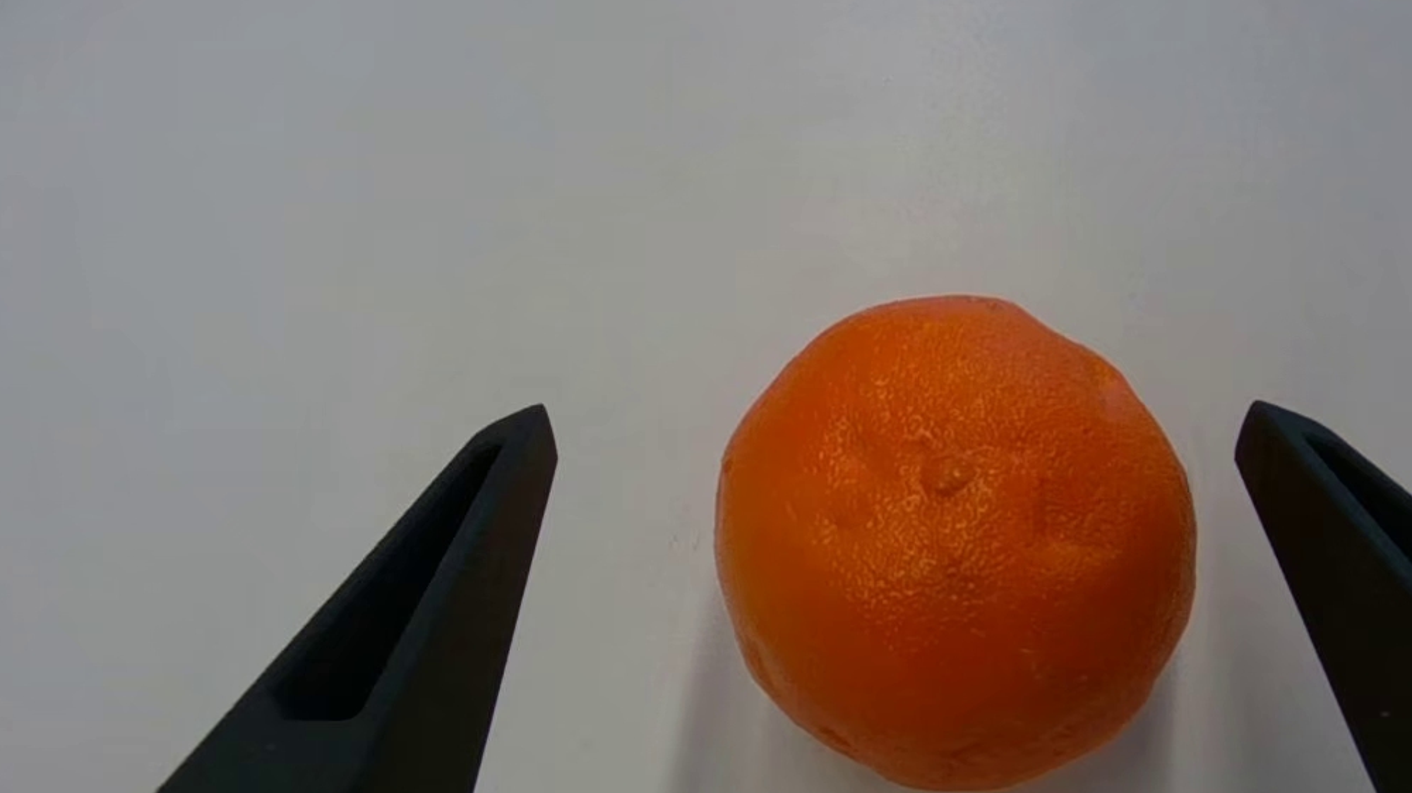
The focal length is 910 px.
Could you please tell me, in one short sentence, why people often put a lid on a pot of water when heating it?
A lid keeps the heat in, so the water boils sooner.
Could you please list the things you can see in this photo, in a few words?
An orange citrus fruit, two dark gripper fingers, a pale surface
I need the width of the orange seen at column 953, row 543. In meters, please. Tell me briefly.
Around 0.068 meters across.
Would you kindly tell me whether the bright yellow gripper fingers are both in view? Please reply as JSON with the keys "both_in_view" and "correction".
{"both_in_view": true, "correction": "The gripper fingers are dark, not bright yellow."}
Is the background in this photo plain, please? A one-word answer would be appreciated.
Yes
